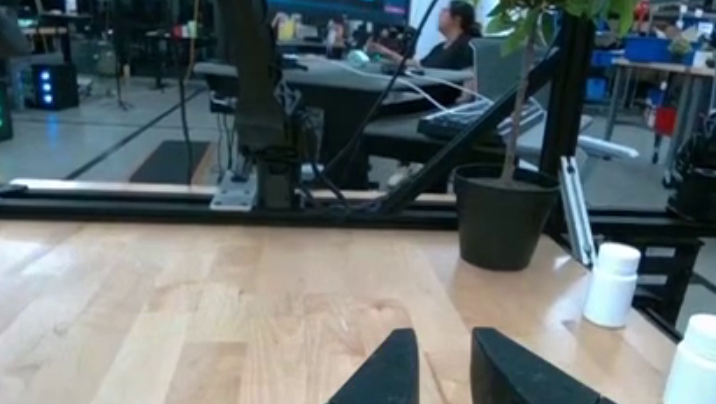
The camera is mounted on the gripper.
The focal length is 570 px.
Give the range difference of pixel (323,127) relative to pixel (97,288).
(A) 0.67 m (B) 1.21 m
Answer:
A
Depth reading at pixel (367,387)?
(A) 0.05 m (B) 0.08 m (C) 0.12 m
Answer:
B
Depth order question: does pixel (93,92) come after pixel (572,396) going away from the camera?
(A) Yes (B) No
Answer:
A
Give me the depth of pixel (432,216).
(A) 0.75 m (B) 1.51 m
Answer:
A
